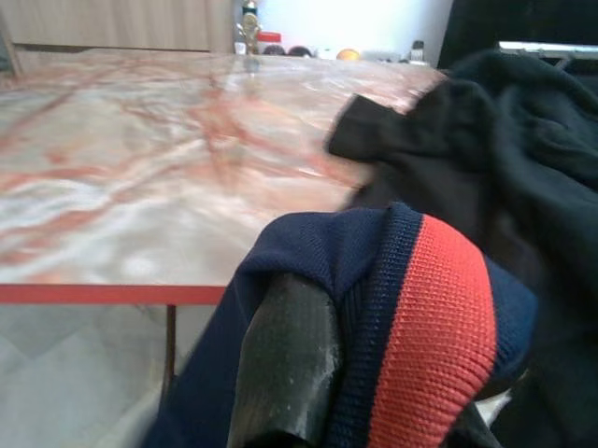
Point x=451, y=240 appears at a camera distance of 6.9 centimeters.
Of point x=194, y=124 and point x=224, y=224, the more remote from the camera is point x=194, y=124.
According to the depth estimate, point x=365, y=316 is 6.2 centimeters from the camera.
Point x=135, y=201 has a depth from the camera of 26.6 centimeters.
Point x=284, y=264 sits 7.5 centimeters from the camera.
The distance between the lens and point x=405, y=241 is 6.7 centimeters.
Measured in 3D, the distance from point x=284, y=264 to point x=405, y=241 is 2.4 centimeters.
